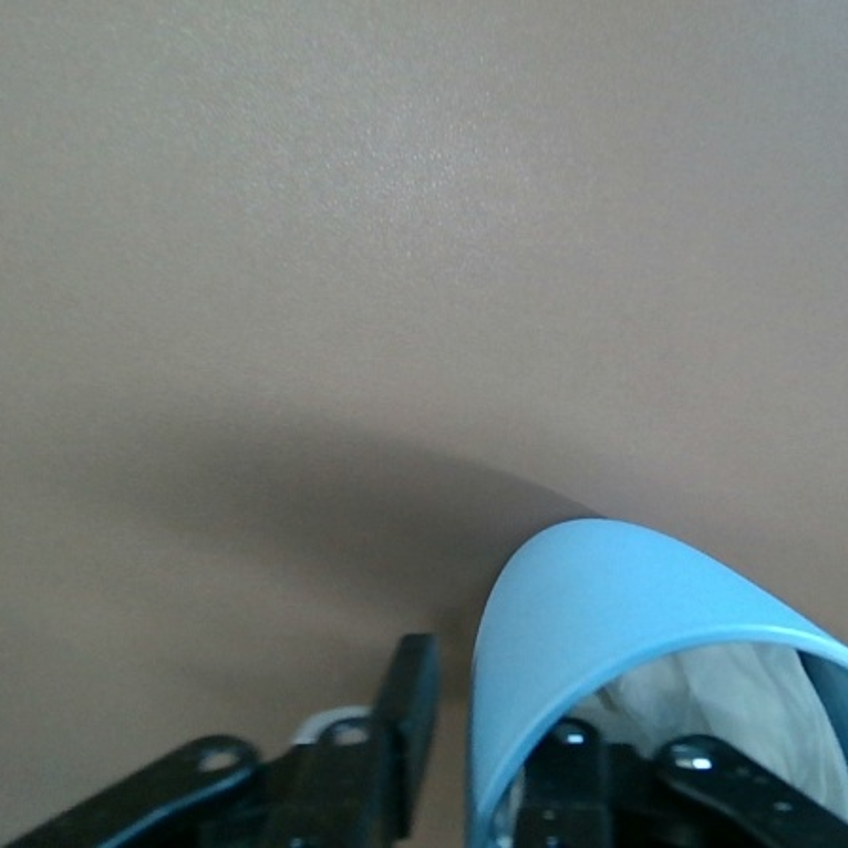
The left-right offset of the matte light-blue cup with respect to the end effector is 0.026 meters right.
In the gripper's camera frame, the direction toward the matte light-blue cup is up.
